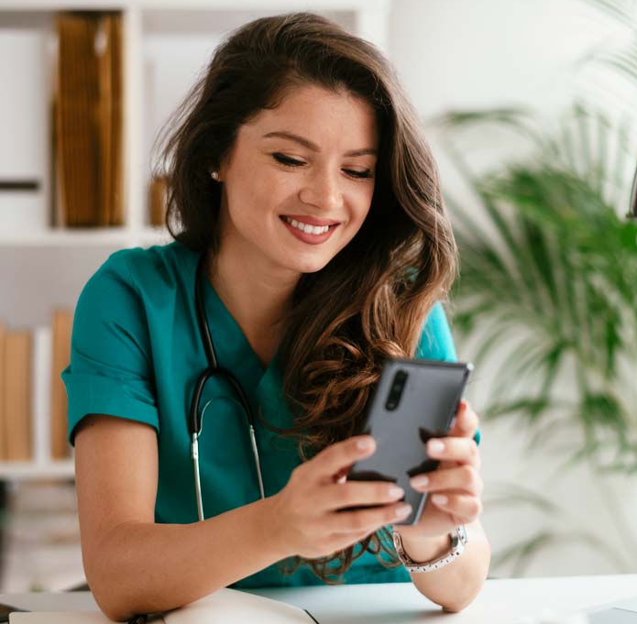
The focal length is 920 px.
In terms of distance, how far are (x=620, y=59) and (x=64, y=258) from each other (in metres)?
1.50

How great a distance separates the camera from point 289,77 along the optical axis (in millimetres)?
1231

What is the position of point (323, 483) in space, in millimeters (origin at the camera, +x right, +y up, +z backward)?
(5, -164, -883)

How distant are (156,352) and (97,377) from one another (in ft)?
0.34

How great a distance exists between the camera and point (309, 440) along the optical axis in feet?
4.11

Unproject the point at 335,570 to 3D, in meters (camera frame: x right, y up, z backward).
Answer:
(0.02, -0.36, -1.28)

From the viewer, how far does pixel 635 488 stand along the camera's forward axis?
2.65 metres

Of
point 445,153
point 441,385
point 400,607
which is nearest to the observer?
point 441,385

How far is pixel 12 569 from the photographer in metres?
2.30

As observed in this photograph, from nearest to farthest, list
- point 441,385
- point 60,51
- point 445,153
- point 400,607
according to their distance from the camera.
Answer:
point 441,385 → point 400,607 → point 60,51 → point 445,153

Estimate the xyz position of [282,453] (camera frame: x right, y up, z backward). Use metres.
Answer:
(-0.05, -0.20, -1.30)

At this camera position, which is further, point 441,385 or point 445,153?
point 445,153

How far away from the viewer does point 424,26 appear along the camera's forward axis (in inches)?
103

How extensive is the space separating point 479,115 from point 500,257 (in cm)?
39

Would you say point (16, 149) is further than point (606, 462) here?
No

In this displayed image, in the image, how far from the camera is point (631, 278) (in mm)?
2322

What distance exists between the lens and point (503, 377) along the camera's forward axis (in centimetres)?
263

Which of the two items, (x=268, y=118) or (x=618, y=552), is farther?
(x=618, y=552)

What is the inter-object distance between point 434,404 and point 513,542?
6.40 feet

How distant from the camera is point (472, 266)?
251cm

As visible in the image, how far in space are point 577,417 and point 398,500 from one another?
1.79 m

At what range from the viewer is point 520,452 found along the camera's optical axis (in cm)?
267

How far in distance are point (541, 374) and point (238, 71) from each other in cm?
161
